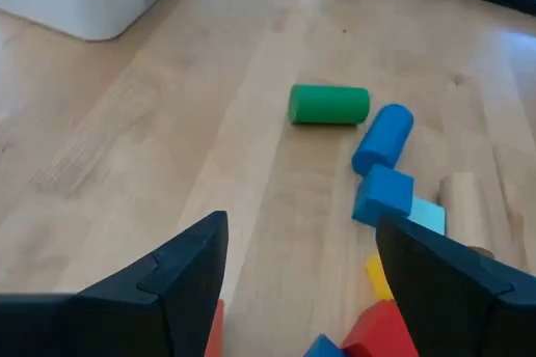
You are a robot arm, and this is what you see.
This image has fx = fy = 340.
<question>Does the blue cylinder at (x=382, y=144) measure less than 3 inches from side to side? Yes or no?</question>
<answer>yes</answer>
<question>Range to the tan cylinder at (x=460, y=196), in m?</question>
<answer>~0.232 meters</answer>
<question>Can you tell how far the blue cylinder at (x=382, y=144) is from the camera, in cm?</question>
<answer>~24.2 centimeters</answer>
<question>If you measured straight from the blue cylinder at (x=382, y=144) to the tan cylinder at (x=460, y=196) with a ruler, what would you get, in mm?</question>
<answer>~64 millimeters</answer>
